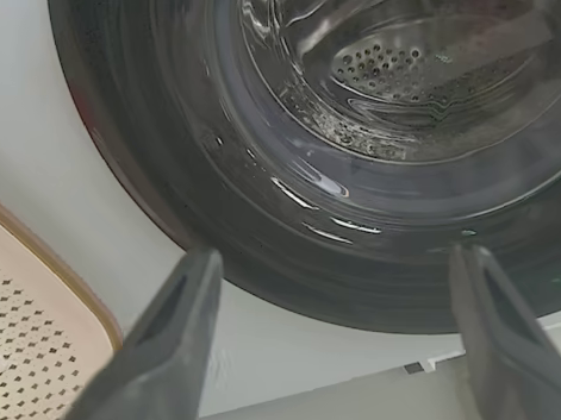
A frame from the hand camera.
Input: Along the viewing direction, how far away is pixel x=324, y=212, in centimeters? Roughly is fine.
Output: 50 centimeters.
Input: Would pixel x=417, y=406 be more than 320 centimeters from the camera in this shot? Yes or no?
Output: No.
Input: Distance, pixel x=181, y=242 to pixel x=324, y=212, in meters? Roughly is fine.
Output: 0.12 meters.
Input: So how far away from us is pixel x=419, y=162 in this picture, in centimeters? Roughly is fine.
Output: 49 centimeters.
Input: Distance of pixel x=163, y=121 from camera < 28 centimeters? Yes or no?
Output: No.
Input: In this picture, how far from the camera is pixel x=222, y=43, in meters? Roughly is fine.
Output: 0.45 meters.
